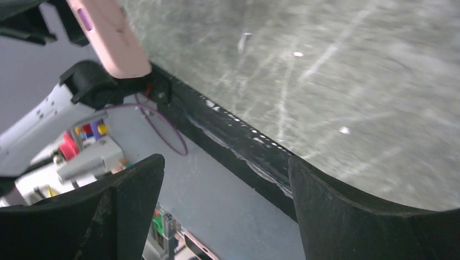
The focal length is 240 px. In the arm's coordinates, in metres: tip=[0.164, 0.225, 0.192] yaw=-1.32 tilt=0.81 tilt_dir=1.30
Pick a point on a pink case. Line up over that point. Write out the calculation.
Pink case: pixel (100, 14)
Where the gripper would land: (337, 88)
Gap right in the image ≈ -0.161 m
Gap up in the image ≈ 0.078 m
Image right, in the arm's axes = (cos(yaw), sin(yaw)) = (cos(-1.32), sin(-1.32)) = (0.248, -0.969)
Image up, in the arm's axes = (-sin(yaw), cos(yaw)) = (0.969, 0.248)
Move = gap right · image right + gap up · image up = -0.161 · (0.248, -0.969) + 0.078 · (0.969, 0.248) = (0.036, 0.175) m
Target = tip + move = (0.164, 0.225) + (0.036, 0.175) = (0.200, 0.400) m
Length of the move = √(0.036² + 0.175²) = 0.179 m
Already lined up (within 0.02 m)? 0.179 ≥ 0.02, so no
